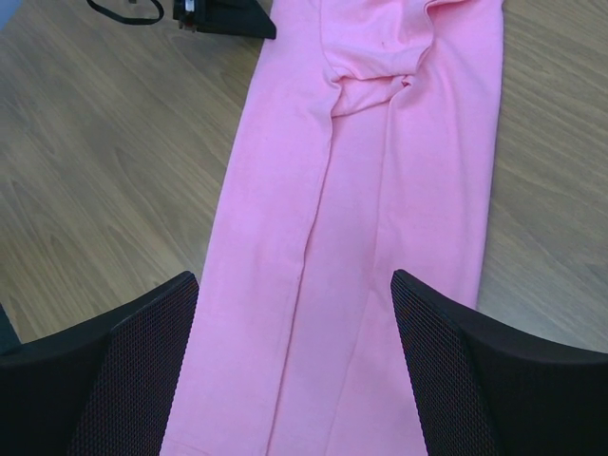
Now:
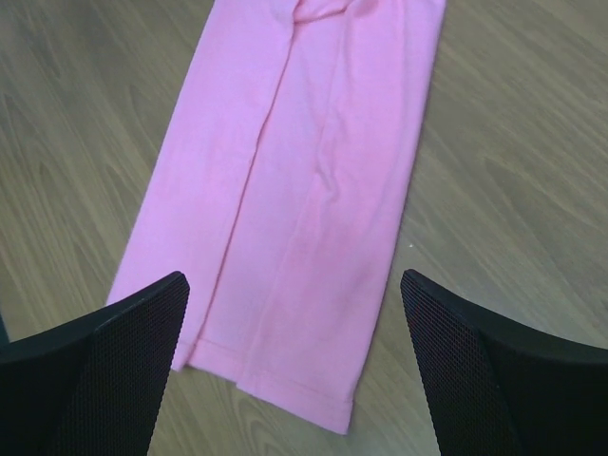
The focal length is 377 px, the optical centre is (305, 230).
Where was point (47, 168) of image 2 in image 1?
[57, 239]
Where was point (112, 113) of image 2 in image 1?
[105, 177]
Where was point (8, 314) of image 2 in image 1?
hidden
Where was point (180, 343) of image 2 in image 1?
[200, 378]
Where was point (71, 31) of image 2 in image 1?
[58, 110]
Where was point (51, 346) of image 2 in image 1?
on the gripper
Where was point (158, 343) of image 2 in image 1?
on the gripper
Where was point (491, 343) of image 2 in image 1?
on the gripper
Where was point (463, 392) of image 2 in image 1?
on the gripper
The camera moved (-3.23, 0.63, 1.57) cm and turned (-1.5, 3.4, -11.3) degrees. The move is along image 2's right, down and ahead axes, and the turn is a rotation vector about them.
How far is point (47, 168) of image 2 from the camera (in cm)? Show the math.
Same point in image 1: (57, 239)
Lens distortion: small
Without the rotation = (57, 239) rotated by (1.5, -3.4, 11.3) degrees = (28, 176)
Parallax in x = 28 − 47 = -19 px
Pixels from centre = 28 − 305 = -277 px
Depth = (focal length × move right − pixels from centre × move ahead) / parallax = (377 × (-3.23) − (-277) × 1.57) / (-19) = (-1217.71 − (-434.89)) / (-19) = -782.82 / (-19) = 41.2 cm
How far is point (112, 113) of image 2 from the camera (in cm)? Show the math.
Same point in image 1: (105, 177)
Lens distortion: small
Without the rotation = (105, 177) rotated by (1.5, -3.4, 11.3) degrees = (90, 123)
Parallax in x = 90 − 112 = -22 px
Pixels from centre = 90 − 305 = -215 px
Depth = (focal length × move right − pixels from centre × move ahead) / parallax = (377 × (-3.23) − (-215) × 1.57) / (-22) = (-1217.71 − (-337.55)) / (-22) = -880.16 / (-22) = 40.0 cm
